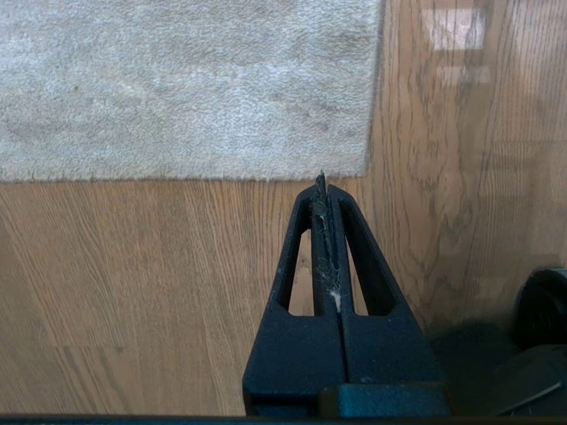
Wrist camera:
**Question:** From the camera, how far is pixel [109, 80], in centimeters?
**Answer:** 44.0cm

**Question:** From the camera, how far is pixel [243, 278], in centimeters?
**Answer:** 55.2cm

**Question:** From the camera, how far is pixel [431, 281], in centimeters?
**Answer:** 54.1cm

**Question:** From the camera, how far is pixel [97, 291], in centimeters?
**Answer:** 57.7cm

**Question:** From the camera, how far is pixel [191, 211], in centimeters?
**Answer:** 51.1cm

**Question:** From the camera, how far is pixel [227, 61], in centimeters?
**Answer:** 42.5cm

